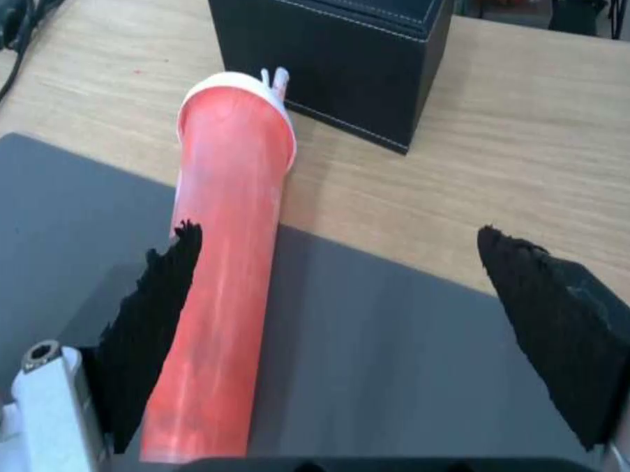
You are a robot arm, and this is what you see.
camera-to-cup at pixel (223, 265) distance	20 centimetres
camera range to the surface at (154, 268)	9 centimetres
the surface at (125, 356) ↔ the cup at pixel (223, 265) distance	12 centimetres
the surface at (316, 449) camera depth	21 centimetres
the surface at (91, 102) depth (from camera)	36 centimetres
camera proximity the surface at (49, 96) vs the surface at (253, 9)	the surface at (253, 9)
